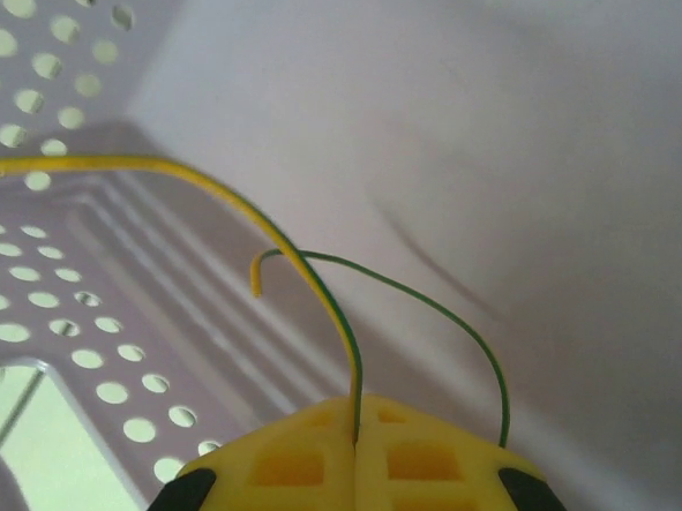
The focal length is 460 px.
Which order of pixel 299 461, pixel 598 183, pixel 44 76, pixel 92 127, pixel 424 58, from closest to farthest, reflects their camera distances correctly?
pixel 299 461 → pixel 598 183 → pixel 424 58 → pixel 44 76 → pixel 92 127

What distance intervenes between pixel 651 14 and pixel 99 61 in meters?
0.18

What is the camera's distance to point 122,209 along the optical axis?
0.19m

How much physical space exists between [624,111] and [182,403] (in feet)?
0.50

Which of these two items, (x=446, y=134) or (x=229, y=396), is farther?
(x=229, y=396)

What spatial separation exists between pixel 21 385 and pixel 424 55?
223 mm

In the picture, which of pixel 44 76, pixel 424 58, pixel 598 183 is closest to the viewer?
pixel 598 183

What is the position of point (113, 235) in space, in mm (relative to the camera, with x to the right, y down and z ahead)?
(-92, -8, 185)

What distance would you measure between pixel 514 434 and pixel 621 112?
0.09 m

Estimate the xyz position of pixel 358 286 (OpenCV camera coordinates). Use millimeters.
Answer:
(5, 10, 141)

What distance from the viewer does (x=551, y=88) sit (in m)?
0.12

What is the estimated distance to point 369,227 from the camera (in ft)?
0.46

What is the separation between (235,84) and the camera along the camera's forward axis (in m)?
0.17

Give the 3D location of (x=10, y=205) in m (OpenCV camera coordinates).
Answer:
(-0.124, -0.019, 0.171)

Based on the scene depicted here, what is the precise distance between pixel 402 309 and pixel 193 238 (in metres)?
0.09

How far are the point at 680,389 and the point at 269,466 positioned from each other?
9.5 cm

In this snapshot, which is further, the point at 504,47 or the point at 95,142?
the point at 95,142

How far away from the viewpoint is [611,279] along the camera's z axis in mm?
110

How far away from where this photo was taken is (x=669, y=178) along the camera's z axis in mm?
106

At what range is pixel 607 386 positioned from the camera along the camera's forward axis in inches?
4.30

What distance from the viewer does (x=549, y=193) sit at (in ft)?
0.39

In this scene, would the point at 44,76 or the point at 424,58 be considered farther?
the point at 44,76

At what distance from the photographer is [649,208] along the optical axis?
0.353 feet
